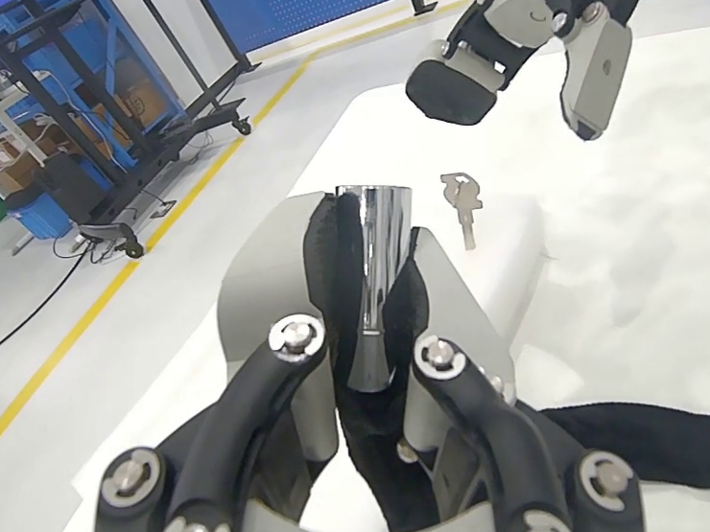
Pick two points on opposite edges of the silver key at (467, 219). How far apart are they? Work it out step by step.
True size ≈ 5.4 cm
Edges: (458, 172), (474, 248)
Apparent size = √((474 − 458)² + (248 − 172)²) = 78 px
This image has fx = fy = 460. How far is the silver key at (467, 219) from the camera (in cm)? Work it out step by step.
Distance from the camera = focal length × true size ÷ apparent size = 460 × 5.4 ÷ 78 = 31.8 cm
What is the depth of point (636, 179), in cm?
36.0
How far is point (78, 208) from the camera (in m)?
2.036
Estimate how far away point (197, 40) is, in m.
3.254
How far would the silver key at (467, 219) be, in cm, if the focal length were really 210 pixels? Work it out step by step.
Distance from the camera = focal length × true size ÷ apparent size = 210 × 5.4 ÷ 78 = 14.5 cm
